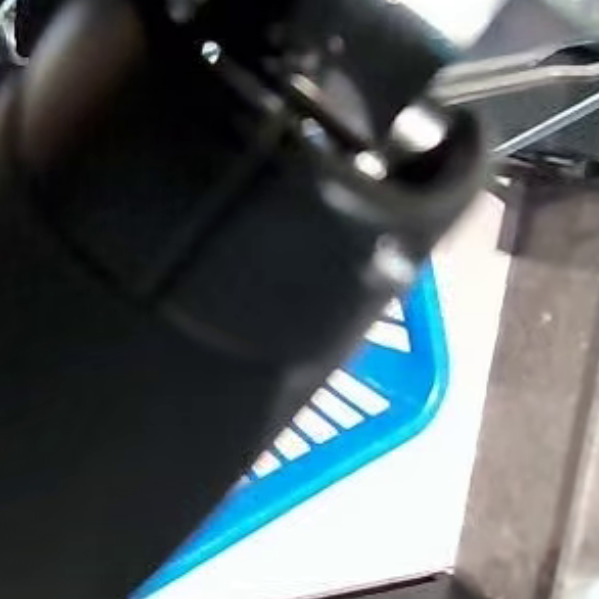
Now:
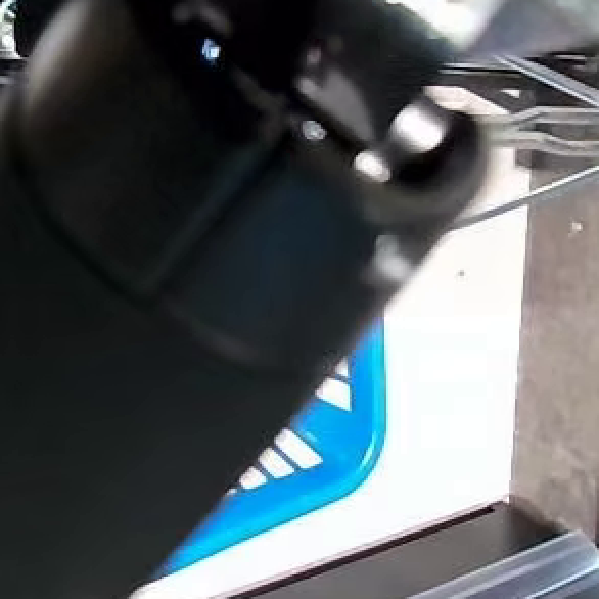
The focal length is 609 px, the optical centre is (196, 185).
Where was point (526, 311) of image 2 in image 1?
[491, 391]
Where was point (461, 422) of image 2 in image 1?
[415, 488]
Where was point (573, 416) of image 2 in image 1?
[522, 498]
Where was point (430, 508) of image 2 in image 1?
[375, 568]
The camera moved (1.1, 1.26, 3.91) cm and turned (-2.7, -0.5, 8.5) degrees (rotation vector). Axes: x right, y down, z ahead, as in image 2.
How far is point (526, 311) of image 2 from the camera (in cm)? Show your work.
Match in image 1: (491, 391)
Lens distortion: small
With the camera's turn undone = (491, 391) rotated by (2.7, 0.5, -8.5) degrees = (519, 315)
Shift in x = 519 - 526 = -7 px, too small to triangulate
Depth: about 72.1 cm
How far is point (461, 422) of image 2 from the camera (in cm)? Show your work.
Match in image 1: (415, 488)
Lens distortion: small
With the camera's turn undone = (415, 488) rotated by (2.7, 0.5, -8.5) degrees = (456, 419)
Shift in x = 456 - 461 = -5 px, too small to triangulate
Depth: about 69.5 cm
